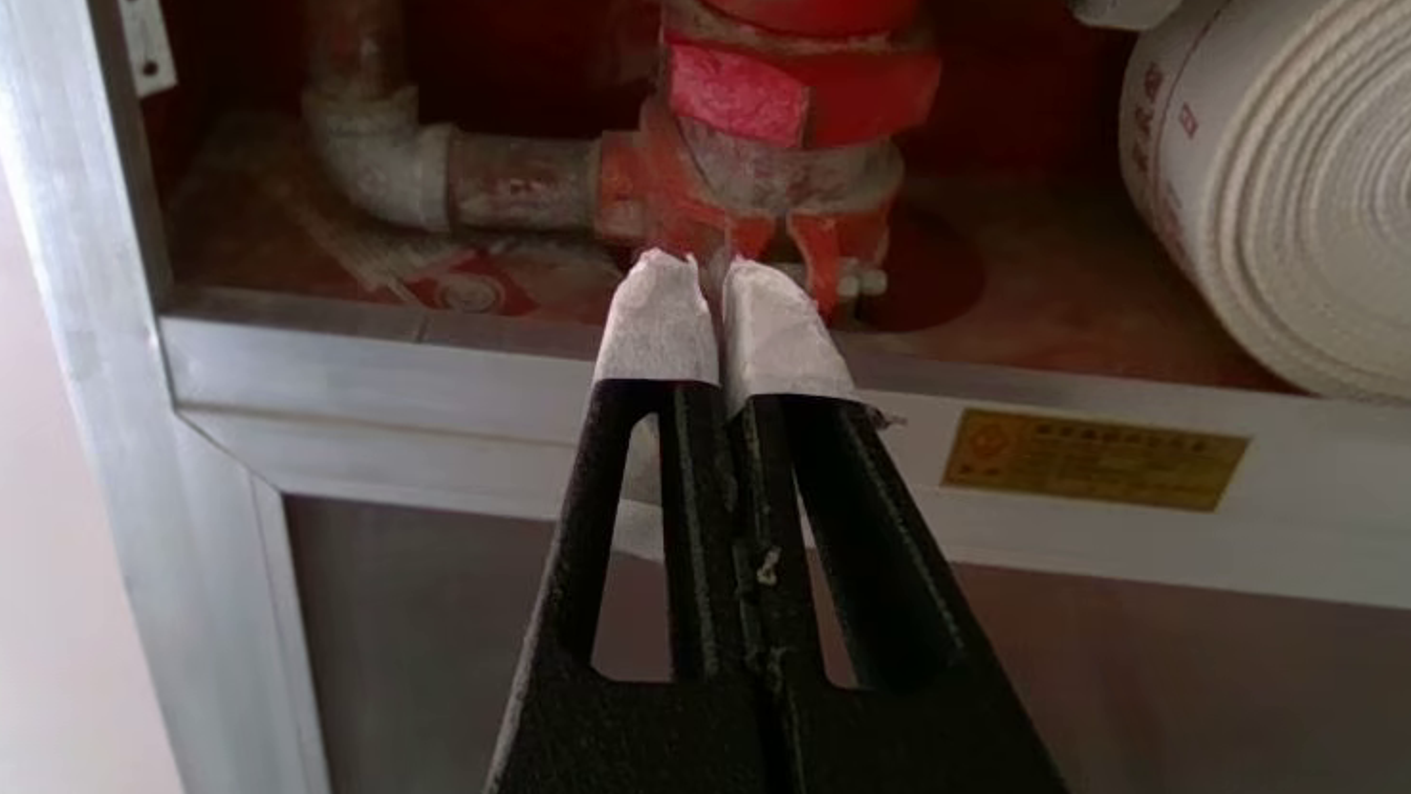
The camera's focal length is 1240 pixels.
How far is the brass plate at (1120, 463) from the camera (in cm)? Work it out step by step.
True span ≈ 9.3 cm
Endpoints: (952, 446), (1234, 475)
Span in the image = √((1234 - 952)² + (475 - 446)²) = 283 px
Distance from the camera = focal length × true span / span in the image = 1240 × 9.3 / 283 = 40.7 cm
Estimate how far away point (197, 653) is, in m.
0.528
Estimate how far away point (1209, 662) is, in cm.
46.9
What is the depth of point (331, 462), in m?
0.449
